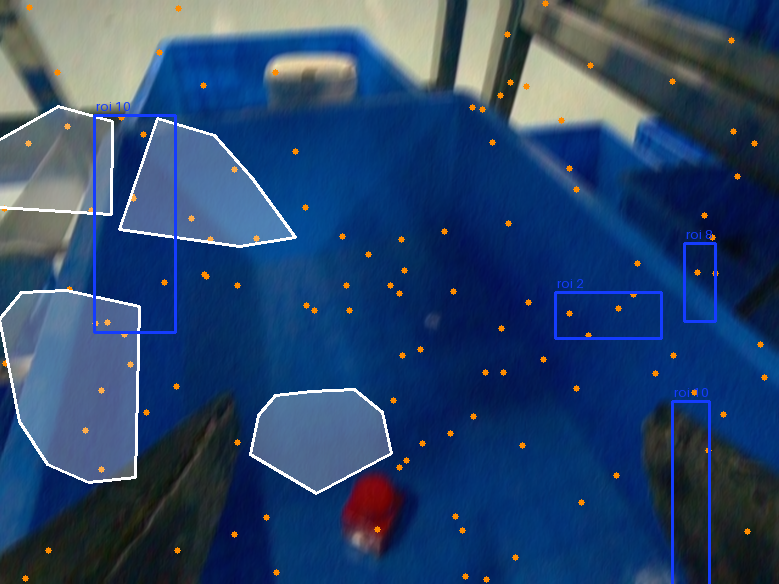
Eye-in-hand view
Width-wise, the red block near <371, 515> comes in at 1.4in.
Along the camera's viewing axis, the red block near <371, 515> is 11.8in out.
